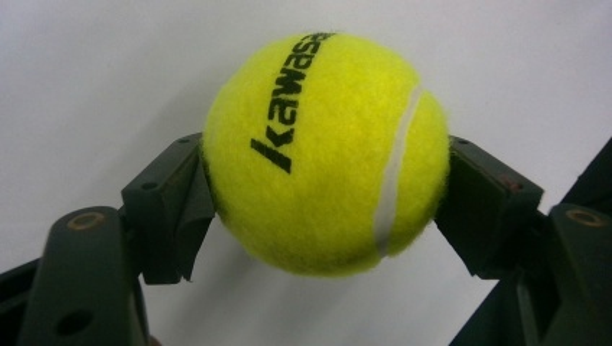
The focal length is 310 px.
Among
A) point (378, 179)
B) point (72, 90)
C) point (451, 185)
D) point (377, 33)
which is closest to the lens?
point (378, 179)

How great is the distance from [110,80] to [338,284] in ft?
0.426

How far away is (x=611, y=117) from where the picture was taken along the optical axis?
177 mm

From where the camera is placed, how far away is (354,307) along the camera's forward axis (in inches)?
5.87

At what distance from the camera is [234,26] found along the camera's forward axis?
0.422 ft

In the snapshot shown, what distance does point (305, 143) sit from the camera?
0.218 feet

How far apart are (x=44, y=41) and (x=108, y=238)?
0.097m

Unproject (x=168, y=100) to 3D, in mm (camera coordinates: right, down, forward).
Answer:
(-55, -29, 125)

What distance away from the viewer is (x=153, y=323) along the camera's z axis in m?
0.129

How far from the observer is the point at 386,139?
6.7 centimetres

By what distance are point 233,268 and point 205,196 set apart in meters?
0.060

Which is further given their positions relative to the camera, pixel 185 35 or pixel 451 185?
pixel 185 35

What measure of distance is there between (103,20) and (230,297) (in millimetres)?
122

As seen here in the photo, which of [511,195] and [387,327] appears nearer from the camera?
[511,195]

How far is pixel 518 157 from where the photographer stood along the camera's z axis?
0.164 m

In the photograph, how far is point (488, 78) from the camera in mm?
157

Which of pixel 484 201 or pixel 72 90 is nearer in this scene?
pixel 484 201

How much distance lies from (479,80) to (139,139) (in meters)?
0.161

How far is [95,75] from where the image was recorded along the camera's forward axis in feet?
0.390

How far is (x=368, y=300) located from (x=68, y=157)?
143 mm

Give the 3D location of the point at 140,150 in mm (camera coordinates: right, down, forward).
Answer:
(-65, -9, 124)

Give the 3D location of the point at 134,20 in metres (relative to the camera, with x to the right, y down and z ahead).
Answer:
(-0.066, -0.059, 0.120)

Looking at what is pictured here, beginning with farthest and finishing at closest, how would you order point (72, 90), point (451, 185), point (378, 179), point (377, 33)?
point (377, 33) > point (72, 90) > point (451, 185) > point (378, 179)
